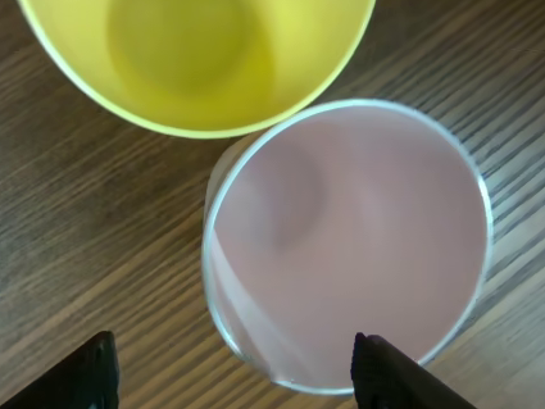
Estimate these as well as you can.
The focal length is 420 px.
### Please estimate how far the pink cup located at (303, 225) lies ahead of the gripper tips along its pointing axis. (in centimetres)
9.6 centimetres

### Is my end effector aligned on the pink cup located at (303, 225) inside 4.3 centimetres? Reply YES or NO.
YES

